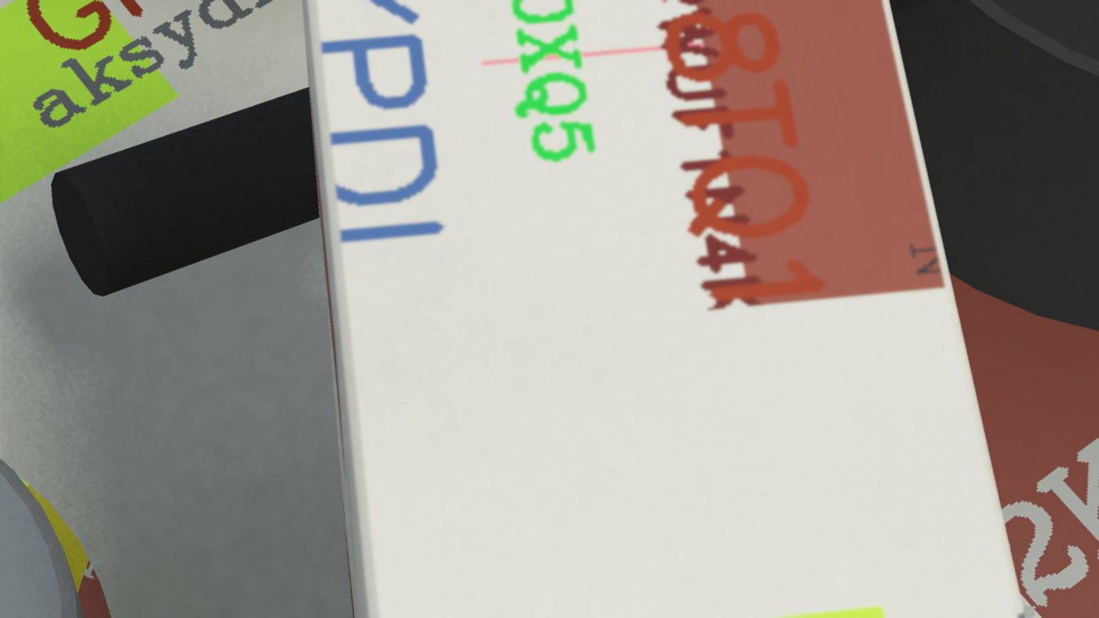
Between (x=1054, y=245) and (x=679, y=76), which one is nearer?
(x=679, y=76)

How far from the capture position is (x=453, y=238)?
222 mm

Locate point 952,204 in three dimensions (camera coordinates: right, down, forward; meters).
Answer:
(0.084, -0.022, 0.540)

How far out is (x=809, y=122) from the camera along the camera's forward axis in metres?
0.23

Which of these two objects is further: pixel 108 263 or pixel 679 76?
pixel 108 263

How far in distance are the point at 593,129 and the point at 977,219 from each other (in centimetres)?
32.3

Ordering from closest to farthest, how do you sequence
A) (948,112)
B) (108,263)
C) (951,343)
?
(951,343) < (108,263) < (948,112)

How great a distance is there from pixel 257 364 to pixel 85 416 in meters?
0.04

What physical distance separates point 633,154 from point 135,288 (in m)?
0.34

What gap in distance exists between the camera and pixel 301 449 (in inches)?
21.20

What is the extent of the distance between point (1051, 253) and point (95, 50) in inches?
8.51

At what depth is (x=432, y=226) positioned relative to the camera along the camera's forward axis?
0.22m

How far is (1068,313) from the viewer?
0.56m

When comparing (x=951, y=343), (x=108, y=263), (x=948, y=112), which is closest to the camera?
(x=951, y=343)

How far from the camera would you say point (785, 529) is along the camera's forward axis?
211 mm

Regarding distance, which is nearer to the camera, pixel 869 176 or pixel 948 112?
pixel 869 176

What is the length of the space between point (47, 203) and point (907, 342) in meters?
0.37

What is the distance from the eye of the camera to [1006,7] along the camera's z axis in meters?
0.59

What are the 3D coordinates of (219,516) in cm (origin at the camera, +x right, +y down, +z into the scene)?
(-6.8, 4.3, 53.1)

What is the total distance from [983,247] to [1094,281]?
0.079 feet

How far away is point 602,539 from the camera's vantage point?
210 millimetres

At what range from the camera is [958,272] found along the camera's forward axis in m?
0.56

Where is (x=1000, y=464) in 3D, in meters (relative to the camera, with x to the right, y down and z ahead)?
(0.095, 0.033, 0.543)
